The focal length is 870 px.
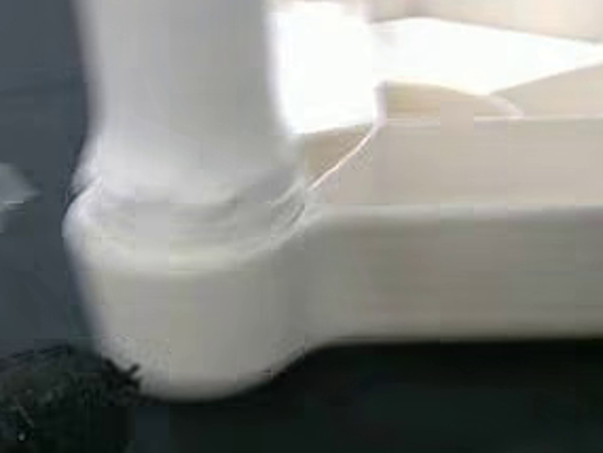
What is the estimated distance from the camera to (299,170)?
181 mm

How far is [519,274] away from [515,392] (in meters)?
0.028

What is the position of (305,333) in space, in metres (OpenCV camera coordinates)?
(0.001, 0.025, 0.197)

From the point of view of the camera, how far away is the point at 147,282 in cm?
17.5

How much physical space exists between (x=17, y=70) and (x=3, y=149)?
0.286 feet

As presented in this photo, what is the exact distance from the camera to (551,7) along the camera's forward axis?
0.352 meters

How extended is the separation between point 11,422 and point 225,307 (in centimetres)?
10.6

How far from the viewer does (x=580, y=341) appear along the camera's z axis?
20.5cm

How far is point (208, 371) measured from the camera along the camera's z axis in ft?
0.618

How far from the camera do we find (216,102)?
0.536ft

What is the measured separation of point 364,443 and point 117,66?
93 millimetres

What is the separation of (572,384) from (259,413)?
0.073 meters

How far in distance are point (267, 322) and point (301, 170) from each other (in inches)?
1.33

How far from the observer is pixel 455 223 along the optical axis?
7.23 inches

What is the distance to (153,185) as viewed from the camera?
169 mm

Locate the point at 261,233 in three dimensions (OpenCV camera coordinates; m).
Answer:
(-0.008, 0.002, 0.176)

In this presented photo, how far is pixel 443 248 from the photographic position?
0.186 meters

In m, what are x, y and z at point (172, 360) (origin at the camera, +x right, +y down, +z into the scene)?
(-0.028, 0.030, 0.187)
